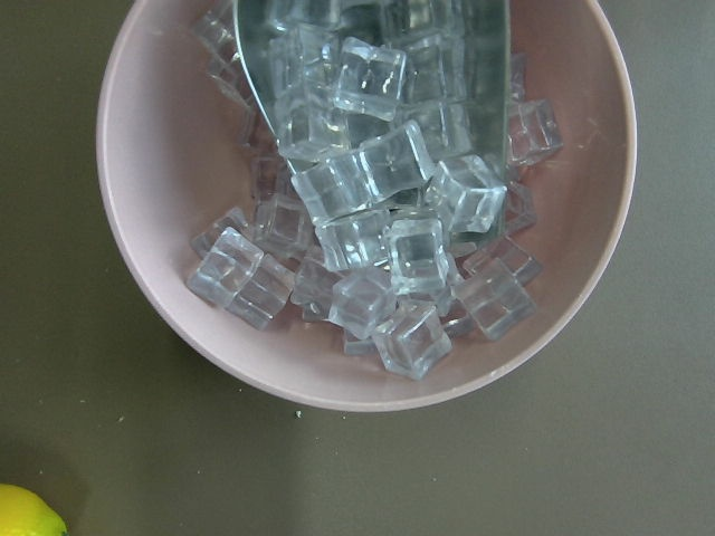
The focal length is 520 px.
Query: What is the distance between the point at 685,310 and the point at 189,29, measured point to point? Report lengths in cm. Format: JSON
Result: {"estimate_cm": 29.6}
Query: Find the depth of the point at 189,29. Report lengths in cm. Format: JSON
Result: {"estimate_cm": 21.7}
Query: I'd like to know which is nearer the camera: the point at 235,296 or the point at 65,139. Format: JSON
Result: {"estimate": "point at 235,296"}
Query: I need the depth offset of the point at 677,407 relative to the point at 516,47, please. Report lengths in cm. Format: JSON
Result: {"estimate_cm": 5.6}
